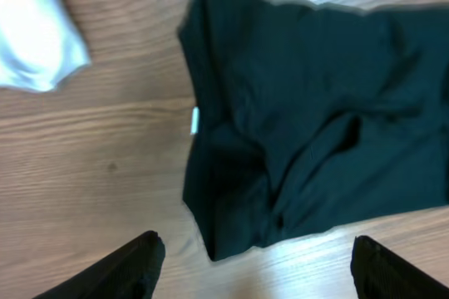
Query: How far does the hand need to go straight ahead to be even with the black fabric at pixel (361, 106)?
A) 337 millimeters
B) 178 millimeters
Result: B
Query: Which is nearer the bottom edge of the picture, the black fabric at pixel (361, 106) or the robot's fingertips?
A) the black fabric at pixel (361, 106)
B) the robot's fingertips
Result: B
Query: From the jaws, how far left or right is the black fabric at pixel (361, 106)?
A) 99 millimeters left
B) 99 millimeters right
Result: B
